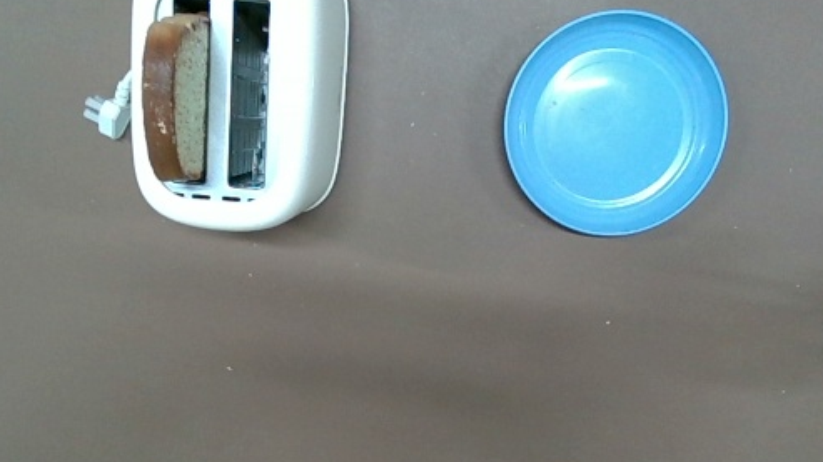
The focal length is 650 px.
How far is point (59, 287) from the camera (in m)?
0.65
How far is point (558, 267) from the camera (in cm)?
62.2
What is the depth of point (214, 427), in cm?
66.8
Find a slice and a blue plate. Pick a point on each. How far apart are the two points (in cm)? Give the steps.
Slice: at (177, 40), depth ~ 38.6 cm
Blue plate: at (618, 100), depth ~ 58.4 cm
Offset in the image plane ~ 33.1 cm
Depth offset = 58.4 - 38.6 = 19.8 cm
Total distance = sqrt(offset in the image plane**2 + depth offset**2) = sqrt(33.1**2 + 19.8**2) = 38.6 cm
